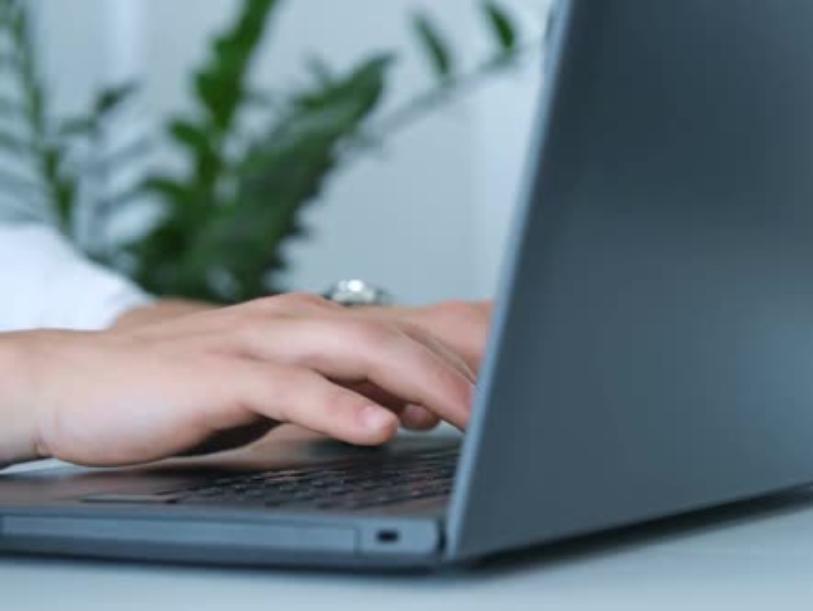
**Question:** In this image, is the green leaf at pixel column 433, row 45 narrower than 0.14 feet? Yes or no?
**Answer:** Yes.

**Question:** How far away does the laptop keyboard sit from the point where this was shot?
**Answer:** 2.6 feet.

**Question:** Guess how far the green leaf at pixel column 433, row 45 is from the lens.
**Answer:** 6.5 feet.

